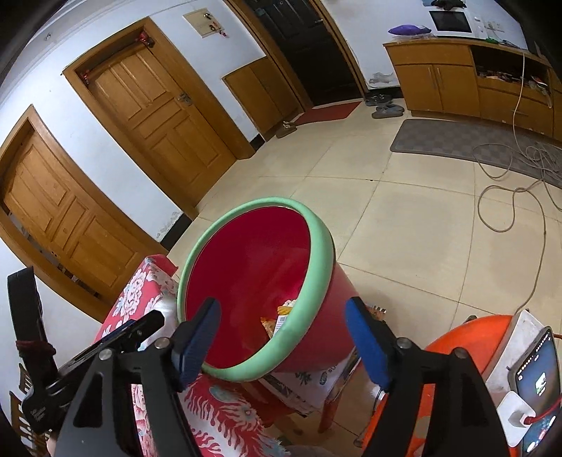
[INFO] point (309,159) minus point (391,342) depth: 137.2 cm
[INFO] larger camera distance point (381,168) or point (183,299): point (381,168)
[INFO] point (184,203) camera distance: 177.6 cm
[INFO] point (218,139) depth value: 206.3 cm
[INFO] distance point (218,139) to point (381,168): 176.7 cm
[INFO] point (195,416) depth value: 13.9 cm
